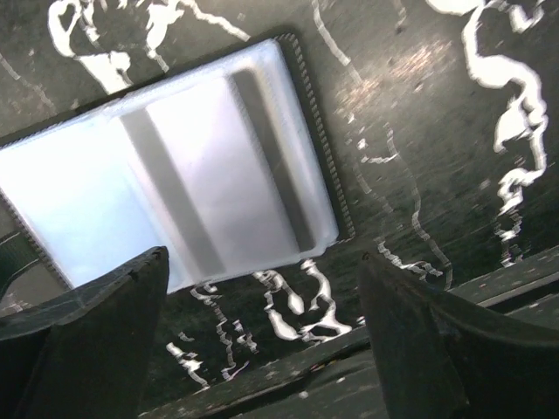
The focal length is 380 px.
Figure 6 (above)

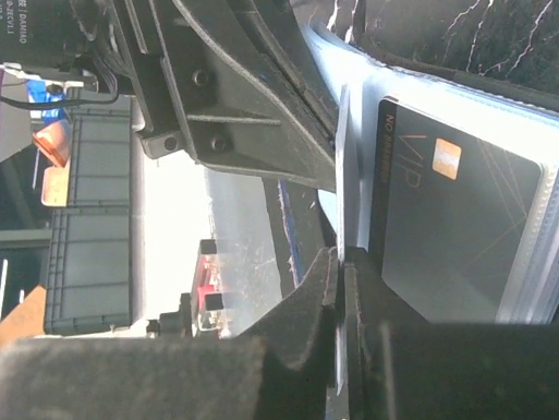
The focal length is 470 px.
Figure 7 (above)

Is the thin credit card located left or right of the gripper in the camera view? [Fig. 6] left
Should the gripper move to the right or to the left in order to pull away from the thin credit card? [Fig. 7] left
